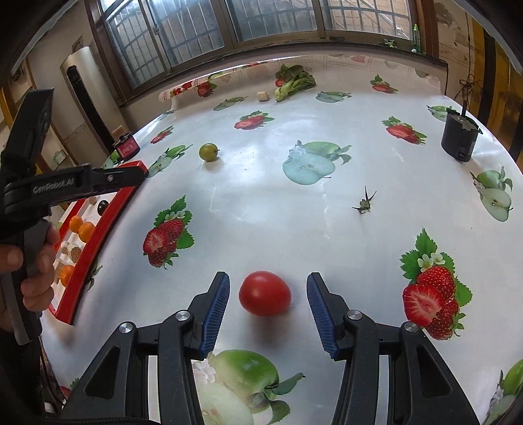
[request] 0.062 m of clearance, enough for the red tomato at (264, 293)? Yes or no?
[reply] yes
